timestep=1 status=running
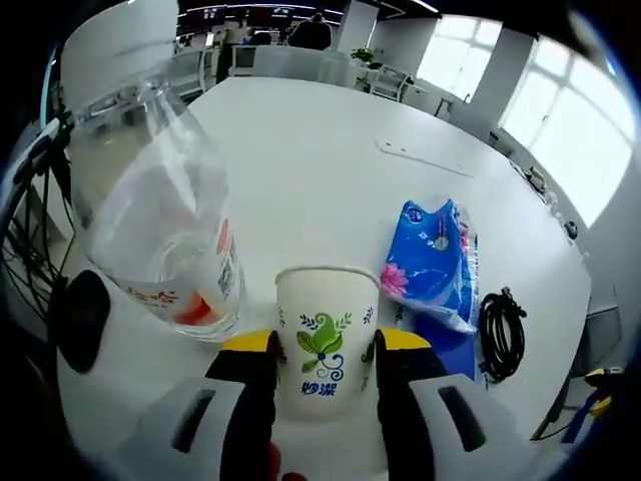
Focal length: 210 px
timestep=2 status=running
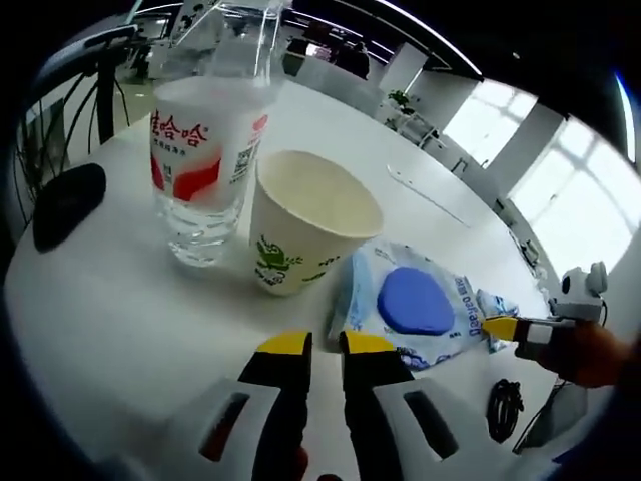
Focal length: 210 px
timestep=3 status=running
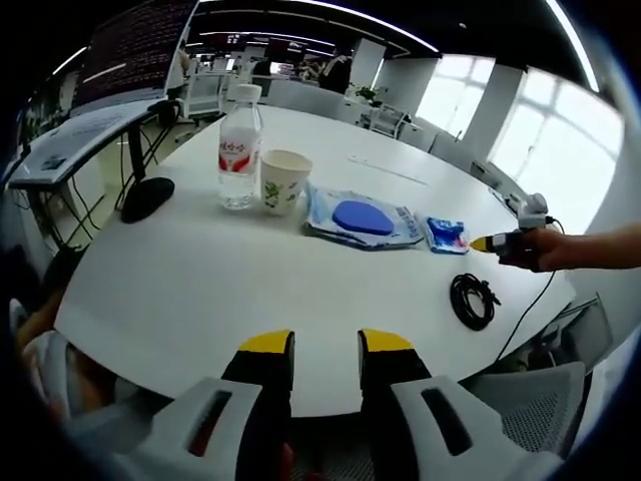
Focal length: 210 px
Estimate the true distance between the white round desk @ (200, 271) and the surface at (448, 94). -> 472.8 cm.
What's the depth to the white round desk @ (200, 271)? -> 20.3 cm.
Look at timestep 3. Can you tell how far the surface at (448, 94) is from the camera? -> 292.8 cm.
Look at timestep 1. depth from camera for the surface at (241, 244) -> 18.3 cm.
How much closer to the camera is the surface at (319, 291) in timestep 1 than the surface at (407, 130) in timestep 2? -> 280.2 cm.
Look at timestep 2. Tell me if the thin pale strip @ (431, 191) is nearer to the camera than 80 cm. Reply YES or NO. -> YES.
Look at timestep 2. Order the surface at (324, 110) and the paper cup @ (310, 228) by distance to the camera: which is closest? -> The paper cup @ (310, 228).
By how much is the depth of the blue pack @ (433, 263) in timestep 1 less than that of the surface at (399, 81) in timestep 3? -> 413.5 cm.
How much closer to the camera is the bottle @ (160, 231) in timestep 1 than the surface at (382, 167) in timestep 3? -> 58.3 cm.
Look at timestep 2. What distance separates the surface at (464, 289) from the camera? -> 23.7 cm.
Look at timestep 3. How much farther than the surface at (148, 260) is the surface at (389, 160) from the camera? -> 52.0 cm.
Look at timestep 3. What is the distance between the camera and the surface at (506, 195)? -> 197.9 cm.
